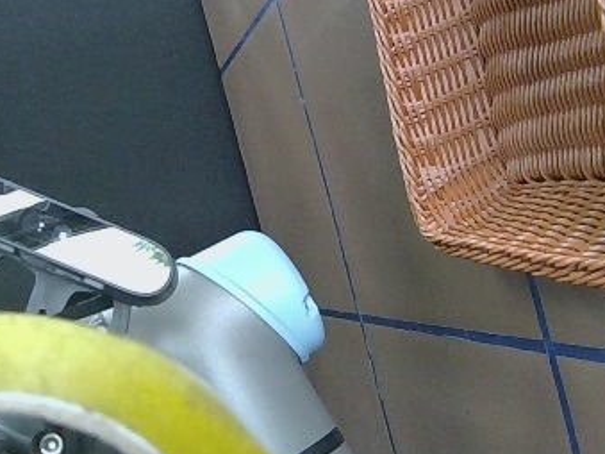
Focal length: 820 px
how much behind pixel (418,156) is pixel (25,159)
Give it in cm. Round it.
72 cm

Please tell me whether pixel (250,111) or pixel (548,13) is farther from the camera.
pixel (250,111)

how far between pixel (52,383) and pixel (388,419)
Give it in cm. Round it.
85 cm

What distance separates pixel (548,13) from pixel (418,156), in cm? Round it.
14 cm

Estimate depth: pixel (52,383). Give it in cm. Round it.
18 cm

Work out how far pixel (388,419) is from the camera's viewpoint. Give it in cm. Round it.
100 cm

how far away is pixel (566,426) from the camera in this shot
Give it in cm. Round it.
61 cm

